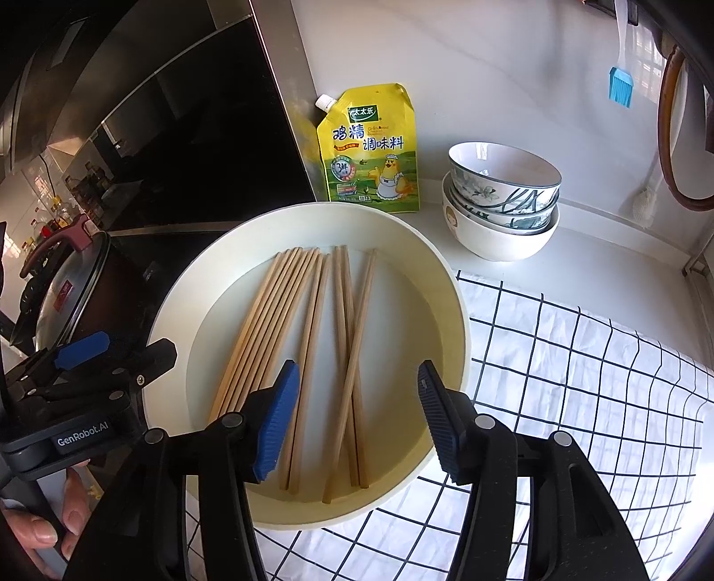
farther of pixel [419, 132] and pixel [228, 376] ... pixel [419, 132]
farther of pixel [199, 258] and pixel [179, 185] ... pixel [179, 185]
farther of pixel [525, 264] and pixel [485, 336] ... pixel [525, 264]
